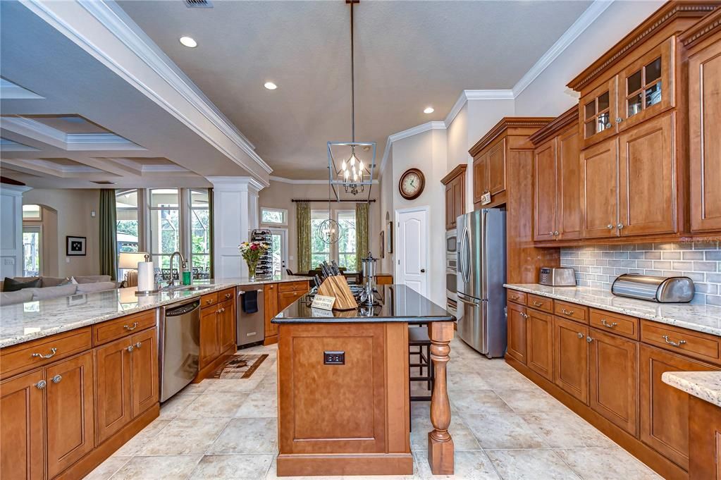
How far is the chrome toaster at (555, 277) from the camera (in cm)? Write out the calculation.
Endpoints: (539, 276), (576, 276)
Real size ≈ 36.1 cm
Size in pixels = 576 − 539 = 37 px
Focal length ≈ 320 px
Depth = focal length × real size / size in pixels = 320 × 36.1 / 37 = 312.2 cm
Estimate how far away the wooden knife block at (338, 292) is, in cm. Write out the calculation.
Endpoints: (317, 293), (352, 293)
Real size ≈ 22.1 cm
Size in pixels = 352 − 317 = 35 px
Depth = focal length × real size / size in pixels = 320 × 22.1 / 35 = 202.1 cm
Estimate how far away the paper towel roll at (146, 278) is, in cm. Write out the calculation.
Endpoints: (145, 261), (145, 292)
Real size ≈ 28.5 cm
Size in pixels = 292 − 261 = 31 px
Depth = focal length × real size / size in pixels = 320 × 28.5 / 31 = 294.2 cm
